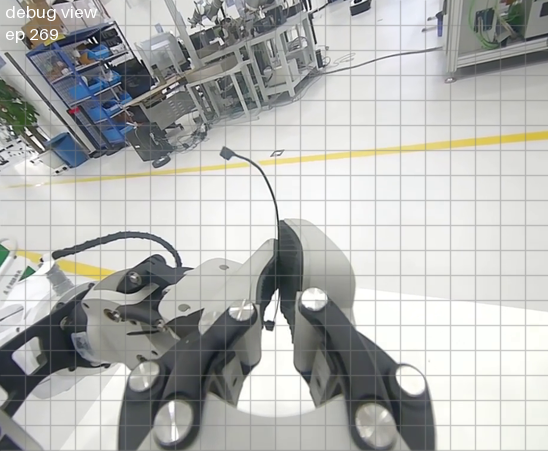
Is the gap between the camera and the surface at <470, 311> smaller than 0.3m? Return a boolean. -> false
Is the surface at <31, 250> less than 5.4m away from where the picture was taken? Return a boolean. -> true
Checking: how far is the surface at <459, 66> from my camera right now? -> 2.40m
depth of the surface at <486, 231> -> 1.23m
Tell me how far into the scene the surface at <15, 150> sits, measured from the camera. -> 6.46m
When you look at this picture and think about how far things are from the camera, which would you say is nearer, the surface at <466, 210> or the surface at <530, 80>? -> the surface at <466, 210>
